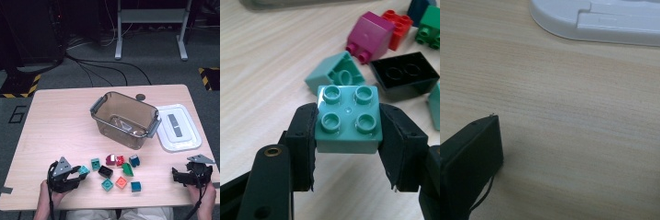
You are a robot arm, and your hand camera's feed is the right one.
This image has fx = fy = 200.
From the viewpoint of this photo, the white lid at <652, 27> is 118 millimetres away.
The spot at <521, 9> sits 154 millimetres from the camera.
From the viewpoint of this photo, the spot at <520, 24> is 147 millimetres away.
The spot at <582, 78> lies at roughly 118 millimetres from the camera.
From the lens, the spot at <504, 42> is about 139 millimetres away.
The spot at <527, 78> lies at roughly 123 millimetres from the camera.
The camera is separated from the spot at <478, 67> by 131 millimetres.
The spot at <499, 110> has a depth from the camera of 115 millimetres.
